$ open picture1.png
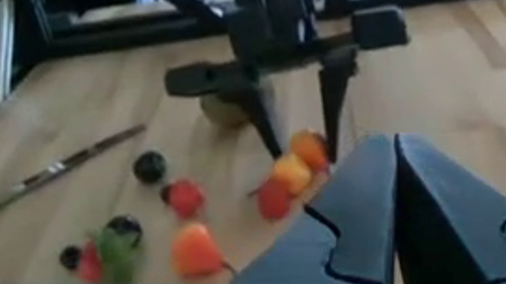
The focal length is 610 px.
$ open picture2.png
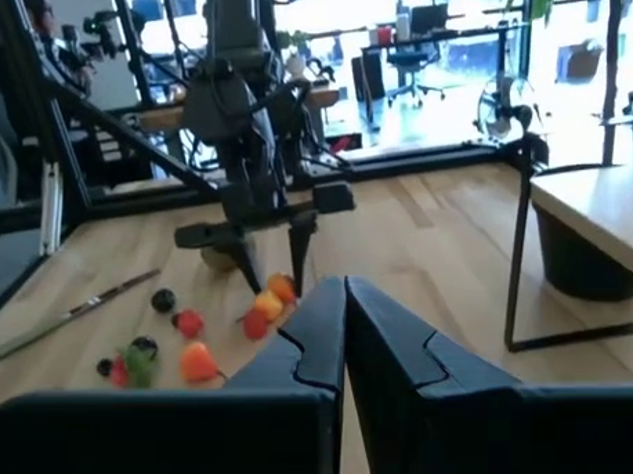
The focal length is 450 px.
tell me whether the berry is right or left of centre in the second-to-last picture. Left
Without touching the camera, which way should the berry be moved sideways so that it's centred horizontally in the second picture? Right
